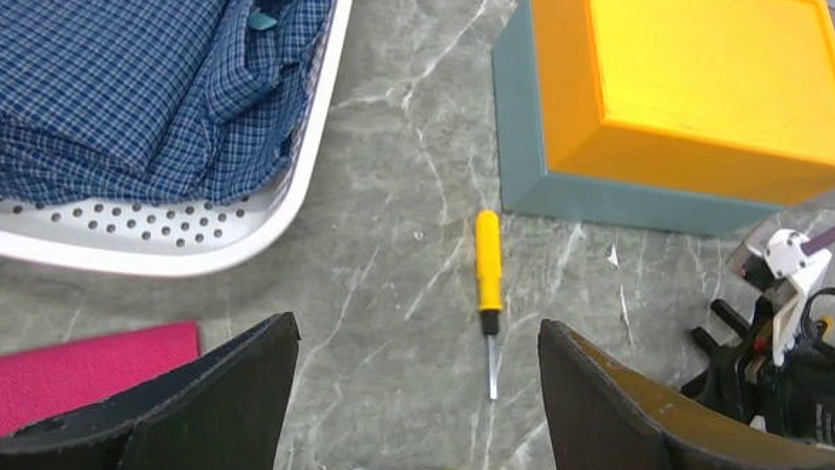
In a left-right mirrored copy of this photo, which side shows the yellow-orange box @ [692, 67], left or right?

Left

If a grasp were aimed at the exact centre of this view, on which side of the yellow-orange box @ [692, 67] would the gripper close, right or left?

Left

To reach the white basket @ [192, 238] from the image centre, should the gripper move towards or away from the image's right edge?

Away from

